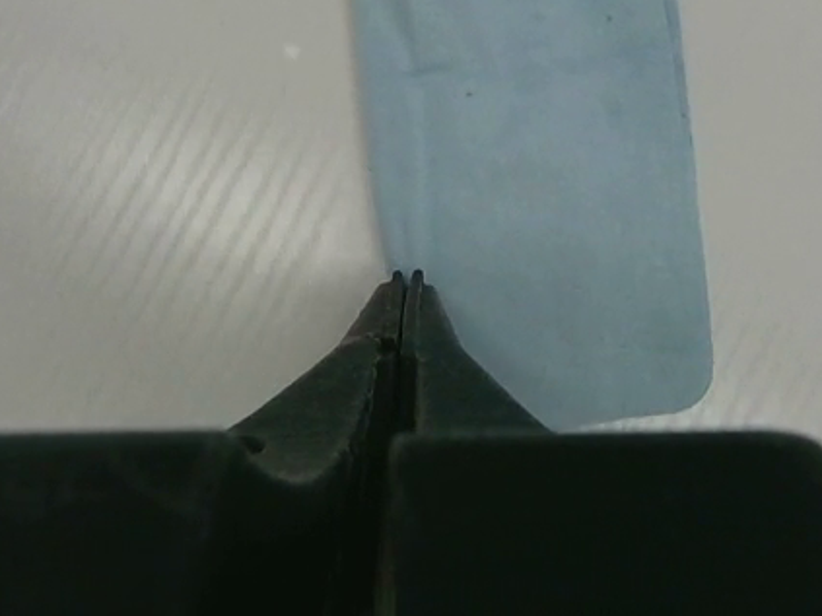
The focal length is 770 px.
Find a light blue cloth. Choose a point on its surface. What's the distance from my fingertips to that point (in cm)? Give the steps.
Where the fingertips would meet: at (407, 303), depth ≈ 14.9 cm
Light blue cloth: at (517, 24), depth ≈ 15.8 cm
Forward = object depth − fingertip depth = 15.8 − 14.9 = 0.9 cm
Right of the fingertips ≈ 2.2 cm
Down from the fingertips ≈ -5.6 cm
Straight-line distance = √(forward² + right² + down²) = √(0.9² + 2.2² + (-5.6)²) = 6.1 cm
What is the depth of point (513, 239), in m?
0.15
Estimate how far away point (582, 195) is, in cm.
15.5
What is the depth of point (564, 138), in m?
0.16
